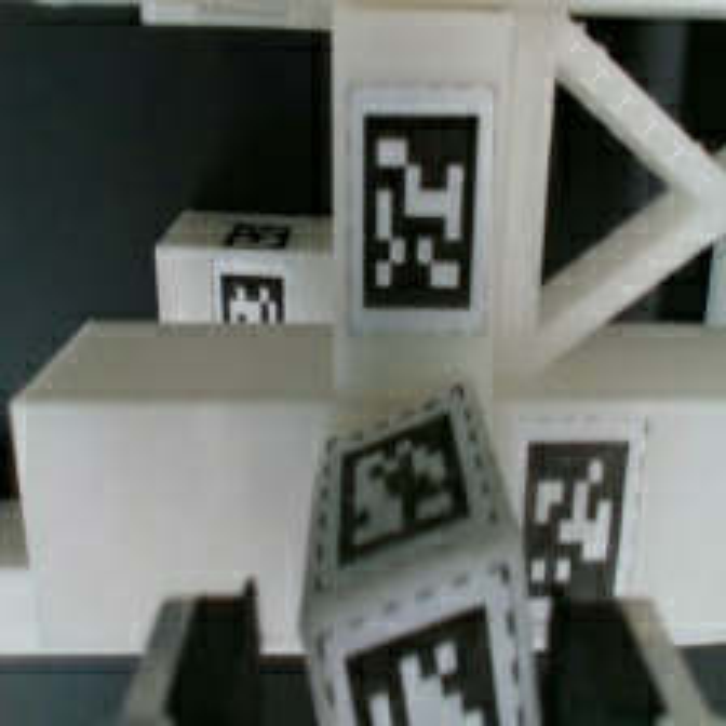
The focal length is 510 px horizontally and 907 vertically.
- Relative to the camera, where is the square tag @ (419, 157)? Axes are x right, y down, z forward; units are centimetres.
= (0.9, -1.9, 8.8)
